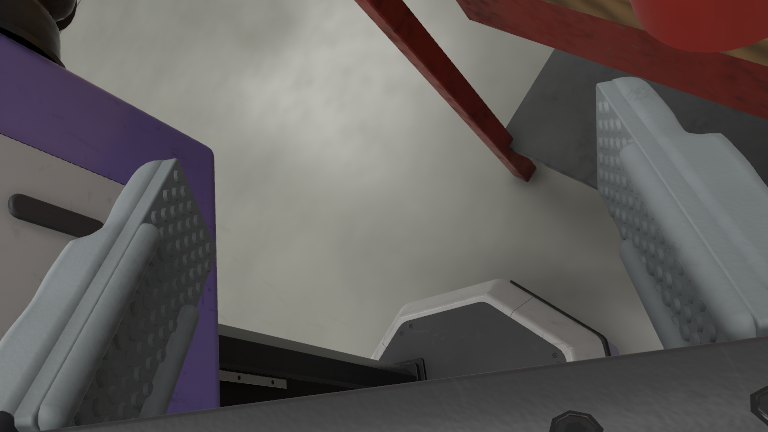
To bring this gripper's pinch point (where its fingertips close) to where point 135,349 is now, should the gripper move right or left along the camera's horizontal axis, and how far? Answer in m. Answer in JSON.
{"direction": "left", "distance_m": 0.047}

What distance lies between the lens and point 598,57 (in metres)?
0.91

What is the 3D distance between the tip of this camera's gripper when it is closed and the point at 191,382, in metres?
0.30

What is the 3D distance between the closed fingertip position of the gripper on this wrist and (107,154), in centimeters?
30.5

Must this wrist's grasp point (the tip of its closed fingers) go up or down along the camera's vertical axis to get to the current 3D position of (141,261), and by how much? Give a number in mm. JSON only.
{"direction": "down", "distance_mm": 19}

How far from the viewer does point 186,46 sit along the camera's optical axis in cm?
218.9

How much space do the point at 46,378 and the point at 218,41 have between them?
7.085 feet

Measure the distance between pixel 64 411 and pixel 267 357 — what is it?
0.71 metres

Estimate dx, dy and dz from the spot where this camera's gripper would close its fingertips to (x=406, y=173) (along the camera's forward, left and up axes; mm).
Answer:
(1445, -54, 95)

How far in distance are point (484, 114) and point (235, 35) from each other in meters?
1.18

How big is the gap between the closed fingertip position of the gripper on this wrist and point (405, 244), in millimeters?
1389

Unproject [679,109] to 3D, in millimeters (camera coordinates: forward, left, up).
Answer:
(1154, -526, 189)

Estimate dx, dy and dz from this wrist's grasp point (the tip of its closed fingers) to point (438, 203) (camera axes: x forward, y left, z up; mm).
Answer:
(1375, -127, 19)

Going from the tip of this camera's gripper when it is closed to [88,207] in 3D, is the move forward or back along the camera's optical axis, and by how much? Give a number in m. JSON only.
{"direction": "forward", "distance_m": 0.222}

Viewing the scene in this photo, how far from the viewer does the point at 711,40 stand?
35.2cm

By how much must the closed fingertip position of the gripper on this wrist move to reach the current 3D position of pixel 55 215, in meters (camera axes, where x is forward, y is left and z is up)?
(0.198, 0.179, -0.010)

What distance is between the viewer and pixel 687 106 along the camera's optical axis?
1.15 meters

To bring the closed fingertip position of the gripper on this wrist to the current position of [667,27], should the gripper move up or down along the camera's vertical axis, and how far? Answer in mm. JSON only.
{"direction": "up", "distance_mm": 94}

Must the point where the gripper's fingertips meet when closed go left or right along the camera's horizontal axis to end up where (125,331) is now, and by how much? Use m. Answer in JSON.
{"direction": "left", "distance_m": 0.048}

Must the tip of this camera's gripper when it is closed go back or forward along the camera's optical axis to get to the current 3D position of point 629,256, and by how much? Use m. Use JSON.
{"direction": "back", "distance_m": 0.027}
